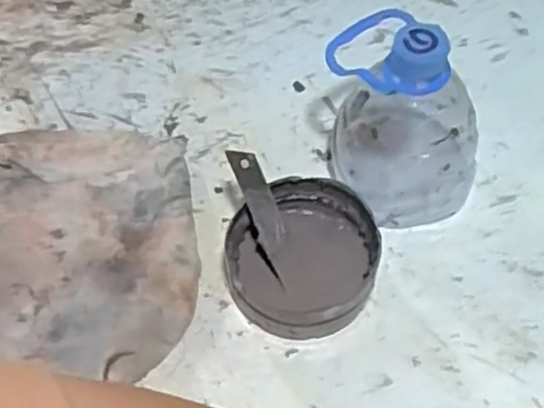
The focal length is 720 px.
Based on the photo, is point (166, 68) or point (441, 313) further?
point (166, 68)

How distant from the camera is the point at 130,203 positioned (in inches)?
18.72

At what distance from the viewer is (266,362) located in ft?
1.418

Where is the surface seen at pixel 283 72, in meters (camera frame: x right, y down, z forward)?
(0.009, -0.104, 0.569)

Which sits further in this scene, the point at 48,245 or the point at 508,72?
the point at 508,72

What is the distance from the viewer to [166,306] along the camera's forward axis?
42.6 centimetres

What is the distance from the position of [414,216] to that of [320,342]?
11.1 cm

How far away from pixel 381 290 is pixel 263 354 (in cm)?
8.5

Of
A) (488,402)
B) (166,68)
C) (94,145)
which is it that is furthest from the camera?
(166,68)

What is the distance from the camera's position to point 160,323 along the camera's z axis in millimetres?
422

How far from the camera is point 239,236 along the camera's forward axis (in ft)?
1.520

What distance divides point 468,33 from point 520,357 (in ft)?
0.925

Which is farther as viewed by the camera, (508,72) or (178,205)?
(508,72)

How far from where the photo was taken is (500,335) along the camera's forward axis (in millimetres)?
440

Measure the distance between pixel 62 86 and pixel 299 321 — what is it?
0.284 metres

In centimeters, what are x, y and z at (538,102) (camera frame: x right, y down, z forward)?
(20.3, -7.7, 55.1)

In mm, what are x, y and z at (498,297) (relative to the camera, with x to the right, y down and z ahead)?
(143, 59, 455)

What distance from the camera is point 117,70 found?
575mm

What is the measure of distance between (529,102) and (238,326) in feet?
0.940

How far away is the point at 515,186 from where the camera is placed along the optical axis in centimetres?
50.5

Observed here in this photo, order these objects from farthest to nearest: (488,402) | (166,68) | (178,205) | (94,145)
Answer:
(166,68) → (94,145) → (178,205) → (488,402)

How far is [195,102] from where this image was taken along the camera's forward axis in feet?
1.804

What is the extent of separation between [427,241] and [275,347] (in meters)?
0.125
